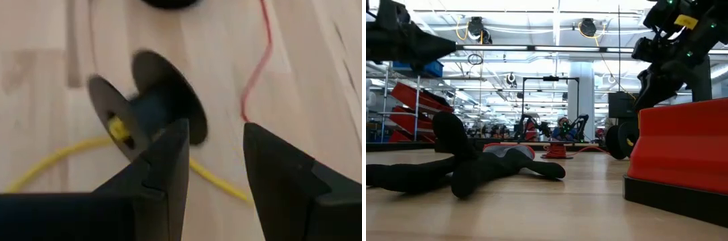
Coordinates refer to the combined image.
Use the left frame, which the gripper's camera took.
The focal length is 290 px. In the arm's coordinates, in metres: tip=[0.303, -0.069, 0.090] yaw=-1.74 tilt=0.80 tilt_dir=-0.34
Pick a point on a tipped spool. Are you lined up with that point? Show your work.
Tipped spool: at (145, 108)
Spot straight below the gripper: (182, 167)
Gap right in the picture: about -0.028 m
Gap up in the picture: about 0.021 m
Picture right, in the arm's axes = (cos(yaw), sin(yaw)) = (cos(-1.74), sin(-1.74)) = (-0.168, -0.986)
Picture up, in the arm's axes = (-sin(yaw), cos(yaw)) = (0.986, -0.168)
Move = gap right * picture right + gap up * picture up = -0.028 * (-0.168, -0.986) + 0.021 * (0.986, -0.168) = (0.025, 0.024) m
New position = tip + move = (0.303, -0.069) + (0.025, 0.024) = (0.328, -0.045) m
Distance to move = sqrt(0.025^2 + 0.024^2) = 0.035 m
Lined up (within 0.02 m)? 0.035 >= 0.02, so no
